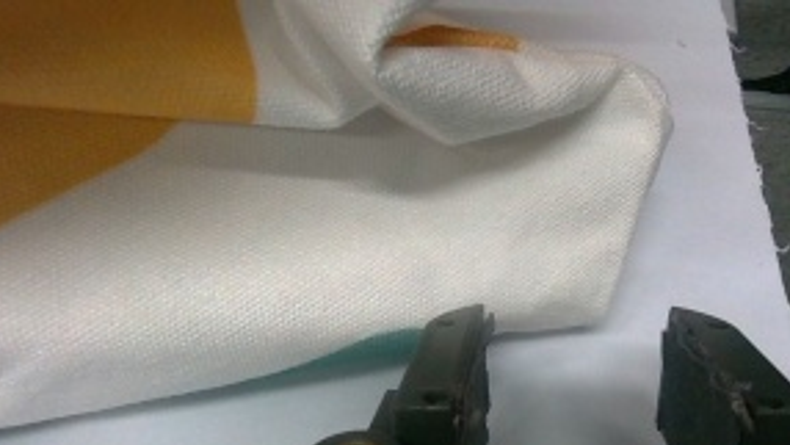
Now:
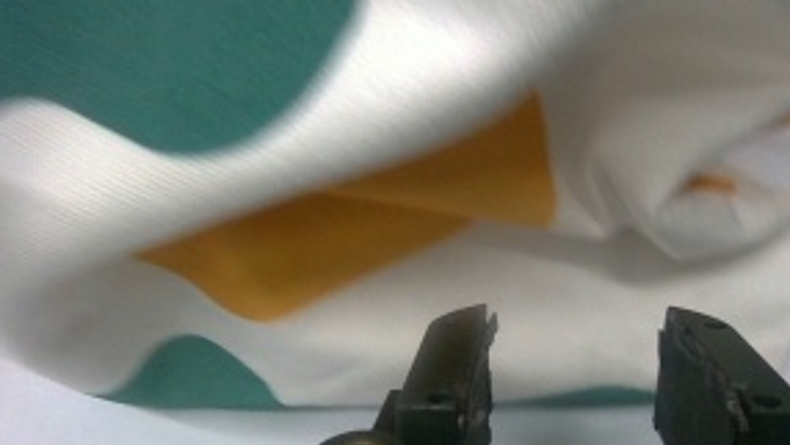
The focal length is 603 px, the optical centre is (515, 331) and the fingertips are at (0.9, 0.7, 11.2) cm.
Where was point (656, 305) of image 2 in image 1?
[445, 217]
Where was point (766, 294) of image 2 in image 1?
[585, 185]
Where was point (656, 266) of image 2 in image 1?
[441, 168]
